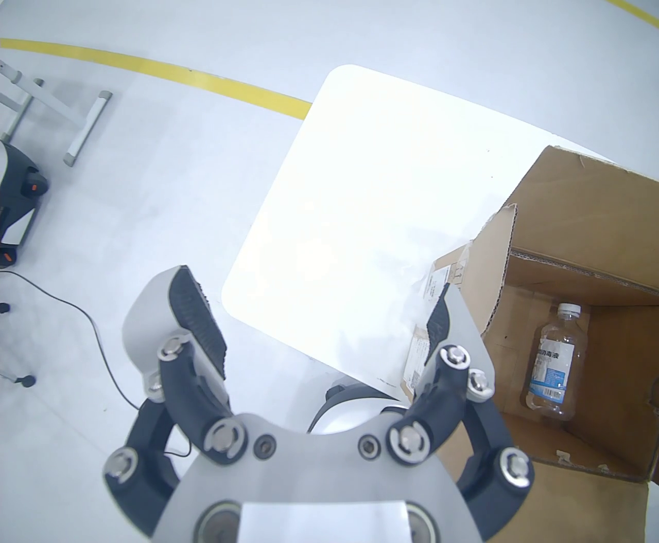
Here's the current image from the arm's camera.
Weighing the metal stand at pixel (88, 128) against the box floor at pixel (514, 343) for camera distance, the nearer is the box floor.
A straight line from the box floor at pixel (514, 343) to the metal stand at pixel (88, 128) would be 205.1 centimeters long.
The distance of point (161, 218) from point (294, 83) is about 93.8 centimeters.
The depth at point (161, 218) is 117.7 centimeters.
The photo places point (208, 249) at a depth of 113.8 centimeters.
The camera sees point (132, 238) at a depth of 118.1 centimeters.
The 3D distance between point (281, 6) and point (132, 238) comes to 148.0 centimeters.
